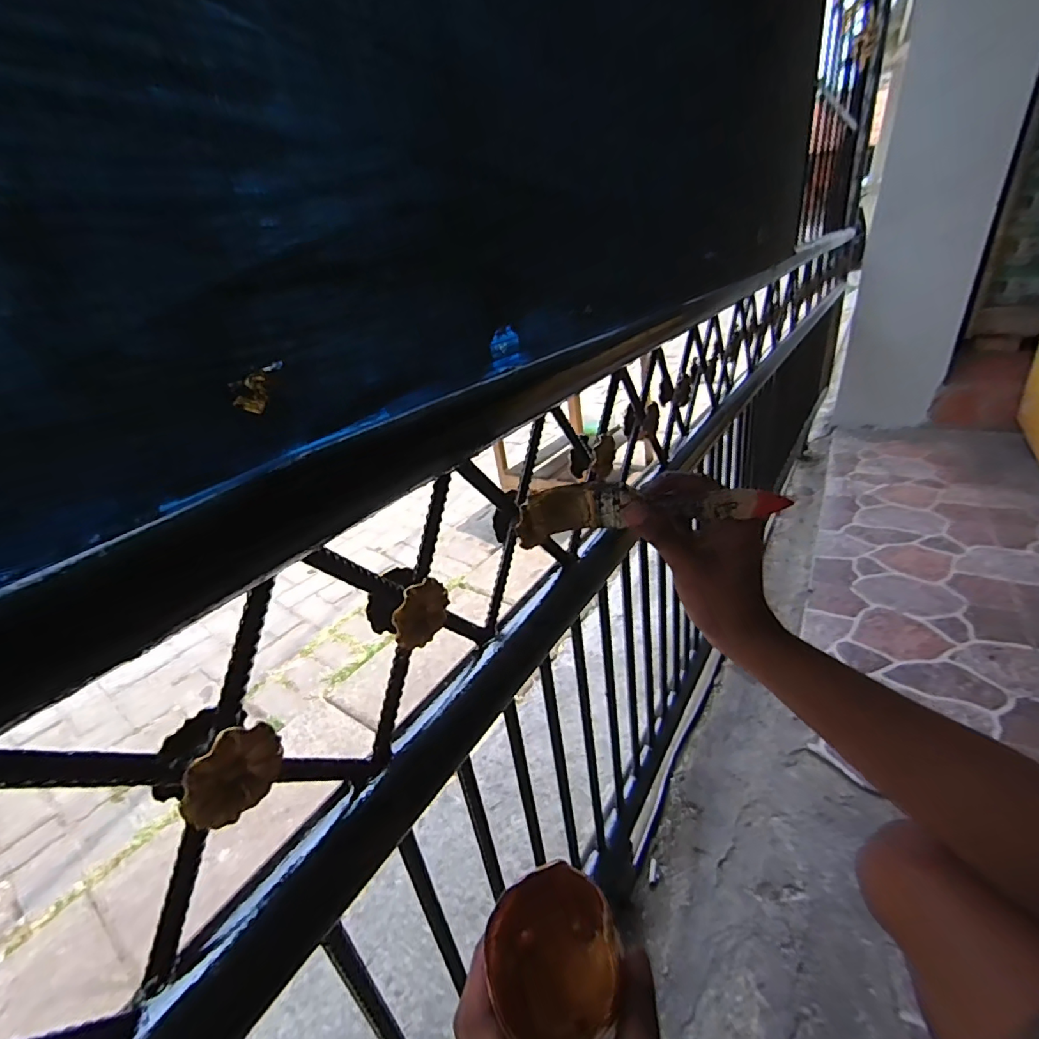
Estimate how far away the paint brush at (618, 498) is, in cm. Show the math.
Opposite edges: (518, 532), (791, 499)
True size parallel to the image plane ≈ 19.1 cm
Apparent size = √((791 − 518)² + (532 − 499)²) = 275 px
Focal length ≈ 510 px
Depth = focal length × true size ÷ apparent size = 510 × 19.1 ÷ 275 = 35.4 cm
